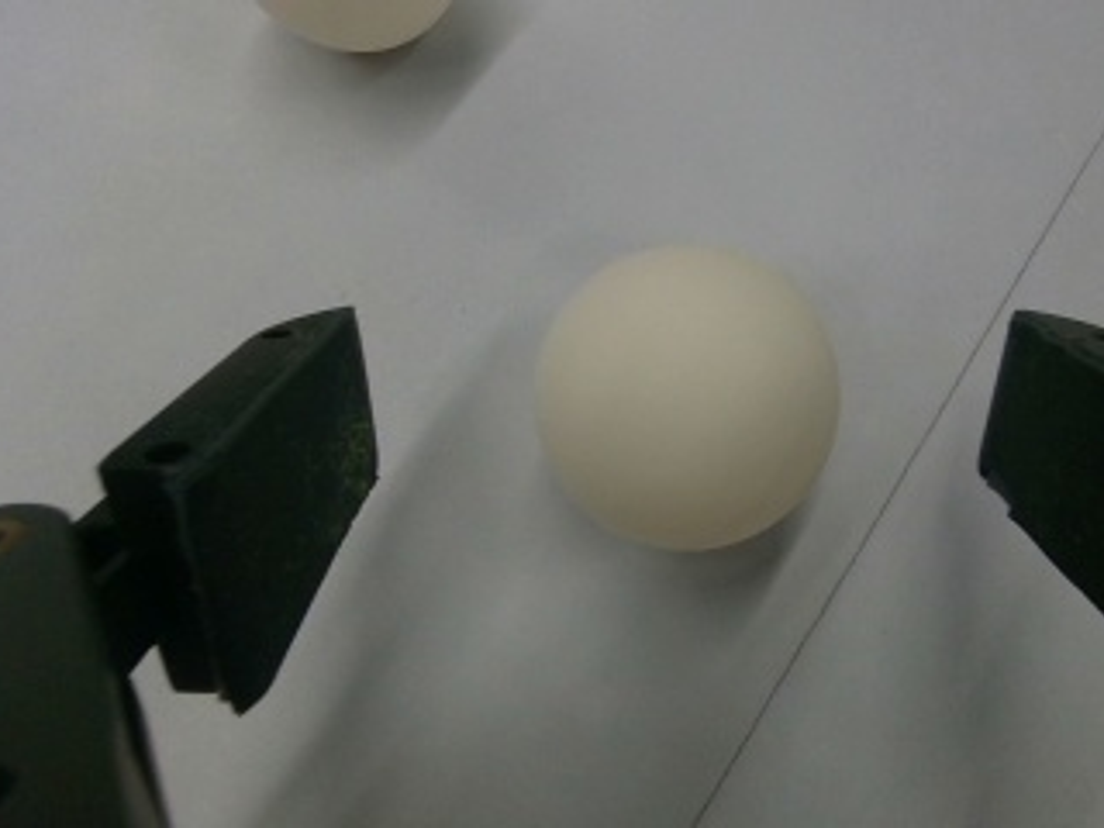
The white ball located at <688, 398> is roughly 3.7 cm across.
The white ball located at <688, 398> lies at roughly 8.4 cm from the camera.
